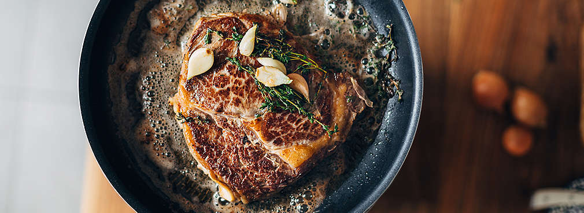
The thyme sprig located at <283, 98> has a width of 0.9 inches.
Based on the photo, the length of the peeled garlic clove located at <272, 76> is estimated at 1.1 inches.
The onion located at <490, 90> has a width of 1.4 inches.
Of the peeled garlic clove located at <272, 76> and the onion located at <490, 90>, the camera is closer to the peeled garlic clove.
